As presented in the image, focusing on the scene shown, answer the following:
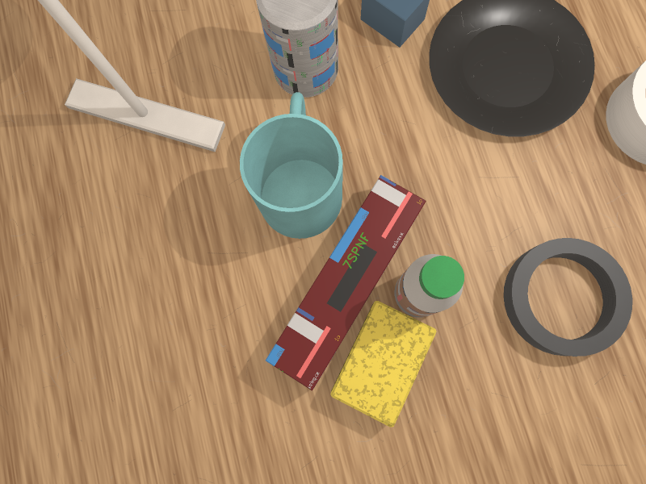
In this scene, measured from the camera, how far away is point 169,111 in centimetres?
51.8

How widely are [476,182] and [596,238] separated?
0.12m

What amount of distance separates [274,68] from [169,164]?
0.458 ft

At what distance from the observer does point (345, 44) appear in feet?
1.77

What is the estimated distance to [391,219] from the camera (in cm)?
46.1

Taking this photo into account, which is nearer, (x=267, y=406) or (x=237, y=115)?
(x=267, y=406)

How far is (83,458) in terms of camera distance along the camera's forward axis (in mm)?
468

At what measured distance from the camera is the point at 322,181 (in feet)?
1.66

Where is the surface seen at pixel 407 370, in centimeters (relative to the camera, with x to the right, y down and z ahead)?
(7.2, 10.9, 44.5)

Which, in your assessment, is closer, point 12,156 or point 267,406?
point 267,406

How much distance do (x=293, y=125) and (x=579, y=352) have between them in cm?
31.0

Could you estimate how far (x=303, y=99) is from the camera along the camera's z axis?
454 millimetres

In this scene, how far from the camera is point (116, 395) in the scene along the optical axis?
477 millimetres

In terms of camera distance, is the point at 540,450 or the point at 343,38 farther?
the point at 343,38

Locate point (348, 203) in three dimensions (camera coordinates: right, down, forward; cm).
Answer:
(2.5, -3.7, 50.6)

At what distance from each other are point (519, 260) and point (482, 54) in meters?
0.21

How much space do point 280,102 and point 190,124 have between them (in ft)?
0.30

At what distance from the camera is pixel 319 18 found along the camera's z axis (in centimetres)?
41.2

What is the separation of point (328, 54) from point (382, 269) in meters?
0.20

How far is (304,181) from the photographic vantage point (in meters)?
0.51

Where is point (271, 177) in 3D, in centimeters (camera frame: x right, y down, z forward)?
(-5.0, -6.2, 50.9)
